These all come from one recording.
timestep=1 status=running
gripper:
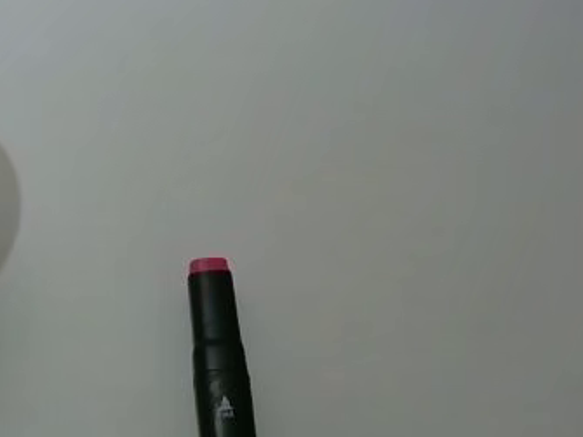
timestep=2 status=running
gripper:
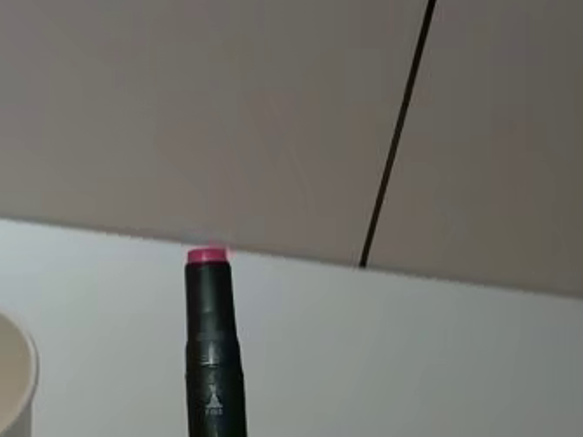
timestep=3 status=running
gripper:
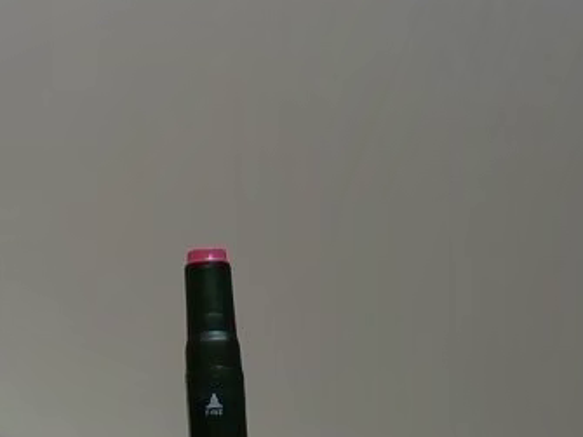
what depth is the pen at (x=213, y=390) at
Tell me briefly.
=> Roughly 15.2 cm from the viewpoint.
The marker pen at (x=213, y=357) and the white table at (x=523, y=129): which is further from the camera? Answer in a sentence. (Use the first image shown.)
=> The white table is deeper.
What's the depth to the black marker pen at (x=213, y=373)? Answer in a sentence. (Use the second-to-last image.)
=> Its depth is about 16.0 cm.
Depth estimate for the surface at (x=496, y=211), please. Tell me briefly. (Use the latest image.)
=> Somewhere near 34.7 cm.
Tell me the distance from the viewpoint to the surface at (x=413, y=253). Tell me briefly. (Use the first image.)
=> Roughly 23.8 cm from the viewpoint.
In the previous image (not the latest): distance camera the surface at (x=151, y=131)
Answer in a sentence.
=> It's roughly 43.9 cm from the lens.
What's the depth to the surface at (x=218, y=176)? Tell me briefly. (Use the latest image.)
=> Around 38.7 cm.
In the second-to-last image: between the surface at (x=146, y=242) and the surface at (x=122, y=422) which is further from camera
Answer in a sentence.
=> It's the surface at (x=146, y=242).
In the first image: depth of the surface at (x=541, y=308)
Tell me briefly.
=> 23.5 cm, roughly.
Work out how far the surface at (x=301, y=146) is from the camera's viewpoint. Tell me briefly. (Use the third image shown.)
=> 37.1 cm, roughly.
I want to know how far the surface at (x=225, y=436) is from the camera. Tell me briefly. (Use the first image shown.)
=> 17.4 cm from the camera.
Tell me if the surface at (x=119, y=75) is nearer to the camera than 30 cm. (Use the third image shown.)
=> nope
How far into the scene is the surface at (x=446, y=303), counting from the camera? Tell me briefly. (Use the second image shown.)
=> Estimated at 41.8 cm.
